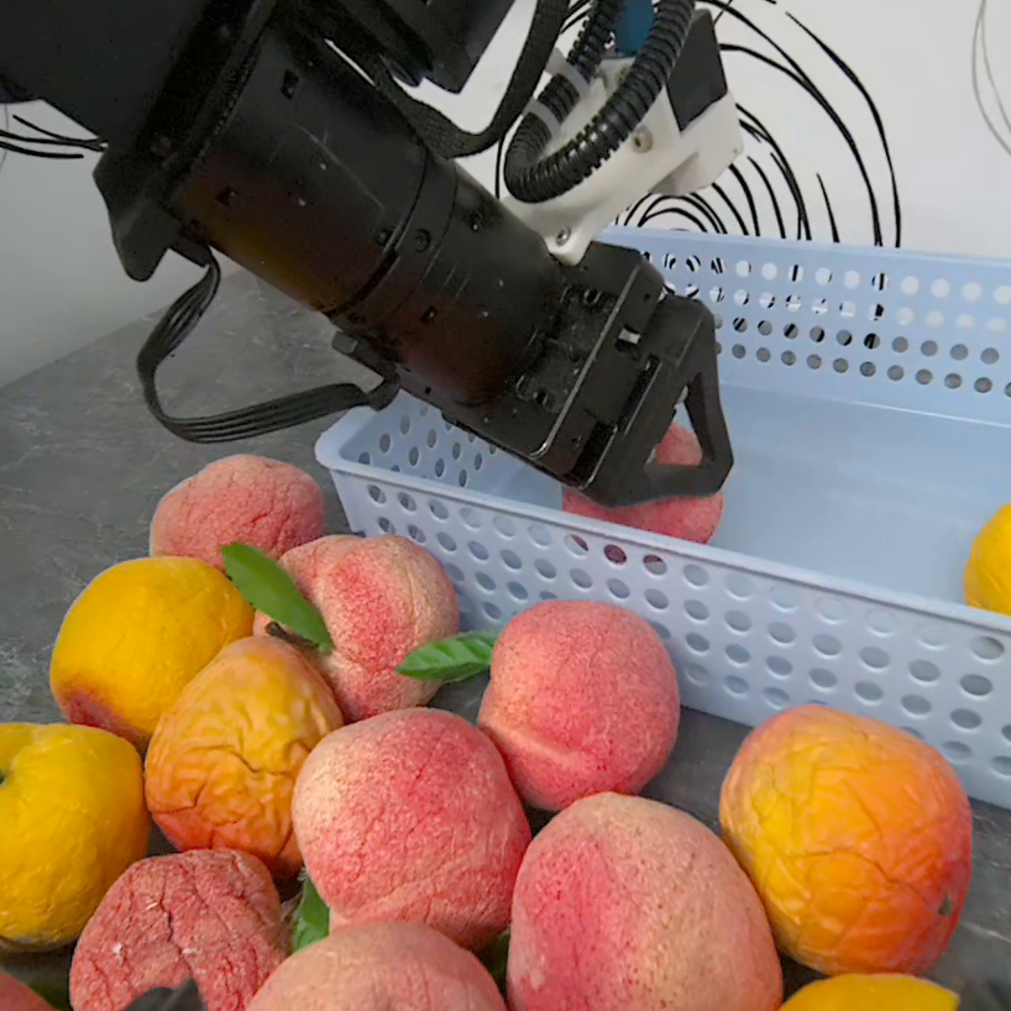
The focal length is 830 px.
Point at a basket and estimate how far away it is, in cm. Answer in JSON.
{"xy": [920, 380], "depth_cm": 44.6}
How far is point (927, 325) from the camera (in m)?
0.430
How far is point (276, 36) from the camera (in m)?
0.188
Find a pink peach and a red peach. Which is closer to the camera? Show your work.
Pink peach: pixel (409, 817), depth ≈ 21.8 cm
Red peach: pixel (640, 962), depth ≈ 18.3 cm
Depths: 18.3 < 21.8
Closer to the camera: red peach
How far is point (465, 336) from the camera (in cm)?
24.2
